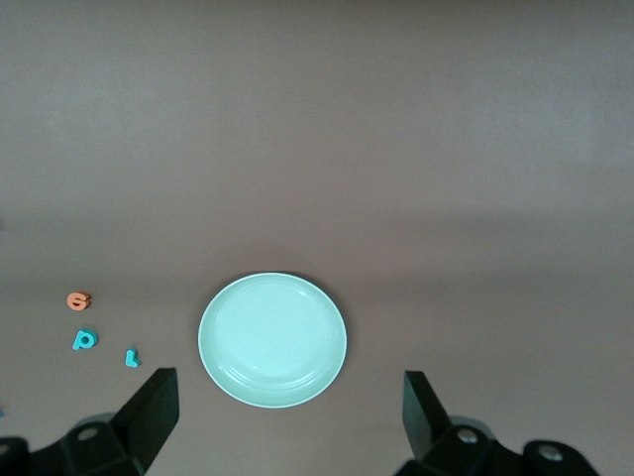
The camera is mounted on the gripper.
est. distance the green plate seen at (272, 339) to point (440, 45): 43.2 centimetres
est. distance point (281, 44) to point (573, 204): 42.4 centimetres
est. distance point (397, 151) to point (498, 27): 18.4 centimetres
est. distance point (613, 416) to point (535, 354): 16.8 centimetres
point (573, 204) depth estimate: 50.0 centimetres
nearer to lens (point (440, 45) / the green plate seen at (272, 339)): point (440, 45)
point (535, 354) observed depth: 54.7 centimetres
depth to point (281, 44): 45.1 centimetres
